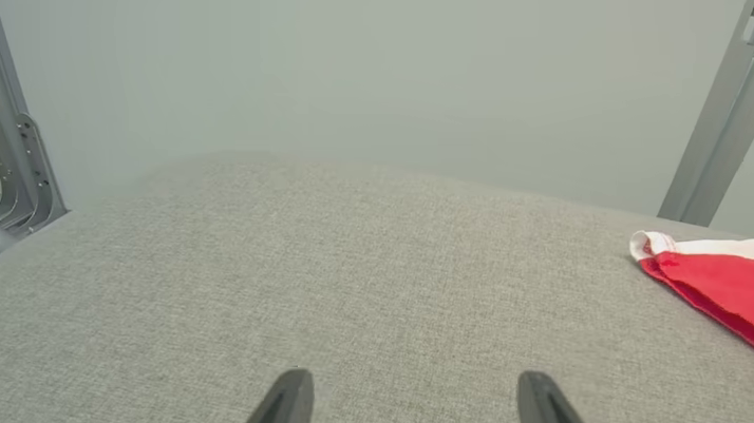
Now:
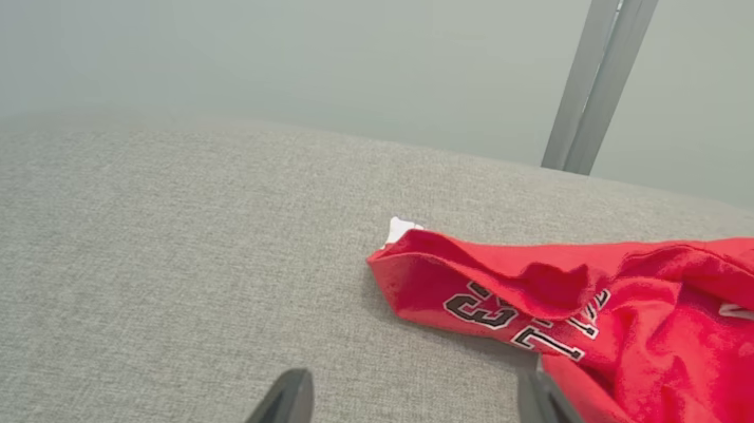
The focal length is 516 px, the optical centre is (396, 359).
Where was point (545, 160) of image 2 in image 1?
[666, 203]
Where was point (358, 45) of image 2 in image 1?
[484, 93]
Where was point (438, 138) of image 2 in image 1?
[556, 182]
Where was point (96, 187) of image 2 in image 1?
[267, 234]
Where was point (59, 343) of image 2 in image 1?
[251, 384]
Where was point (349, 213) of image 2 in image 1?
[498, 269]
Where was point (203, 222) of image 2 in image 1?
[365, 272]
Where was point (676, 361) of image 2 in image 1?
moved
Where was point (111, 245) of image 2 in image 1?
[286, 291]
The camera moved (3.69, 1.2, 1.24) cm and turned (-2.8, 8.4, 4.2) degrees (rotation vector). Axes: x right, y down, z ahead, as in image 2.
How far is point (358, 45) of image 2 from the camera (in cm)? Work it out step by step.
Match in image 1: (484, 93)
Lens distortion: small
With the camera's turn undone = (484, 93) rotated by (2.8, -8.4, -4.2) degrees = (388, 60)
Parallax in x = 388 − 358 = 30 px
Pixels from centre = 388 − 396 = -8 px
Depth = (focal length × move right − pixels from centre × move ahead) / parallax = (516 × 3.69 − (-8) × 1.24) / 30 = (1904.04 − (-9.92)) / 30 = 1913.96 / 30 = 63.8 cm
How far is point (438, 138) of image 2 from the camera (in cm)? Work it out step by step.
Match in image 1: (556, 182)
Lens distortion: small
With the camera's turn undone = (556, 182) rotated by (2.8, -8.4, -4.2) degrees = (464, 151)
Parallax in x = 464 − 438 = 26 px
Pixels from centre = 464 − 396 = 68 px
Depth = (focal length × move right − pixels from centre × move ahead) / parallax = (516 × 3.69 − 68 × 1.24) / 26 = (1904.04 − 84.32) / 26 = 1819.72 / 26 = 70.0 cm
